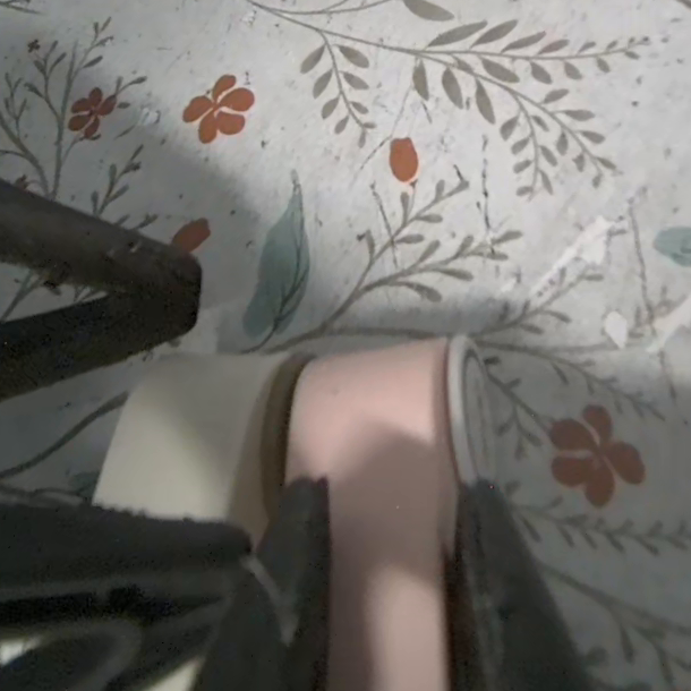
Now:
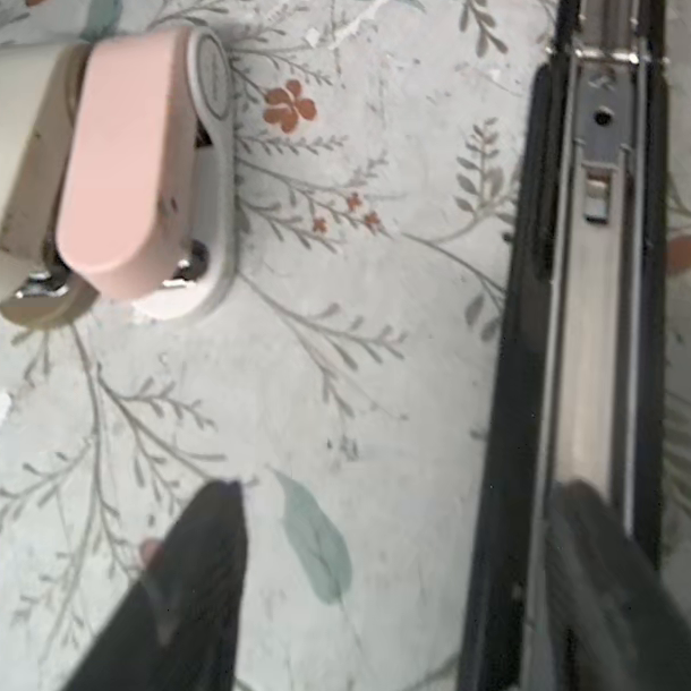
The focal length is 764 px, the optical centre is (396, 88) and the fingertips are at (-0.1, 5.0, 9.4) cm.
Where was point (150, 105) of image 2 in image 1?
[414, 544]
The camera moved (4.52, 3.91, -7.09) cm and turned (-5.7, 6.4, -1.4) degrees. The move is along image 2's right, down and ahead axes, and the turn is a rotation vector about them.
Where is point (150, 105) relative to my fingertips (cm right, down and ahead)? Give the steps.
Same point in image 1: (414, 544)
Lens distortion: small
Without the rotation = (414, 544) rotated by (5.7, -6.4, 1.4) degrees = (320, 447)
Parallax in y = 447 - 105 = 342 px
Pixels from centre = 447 - 88 = 359 px
Depth = (focal length · move down - pixels from centre · move ahead) / parallax = (764 · 3.91 - 359 · (-7.09)) / 342 = (2987.24 - (-2545.31)) / 342 = 5532.55 / 342 = 16.2 cm
Right of the camera = (x - centre x) · depth / focal length = (150 - 396) · 16.2 / 764 = -5.2 cm
Down from the camera = (y - centre y) · depth / focal length = (105 - 88) · 16.2 / 764 = 0.4 cm
Offset = (right, down, depth) - fingertips = (-5.2, 0.4, 16.2) - (-0.1, 5.0, 9.4) = (-5.1, -4.6, 6.8) cm
Is that point where the fingertips would close? no
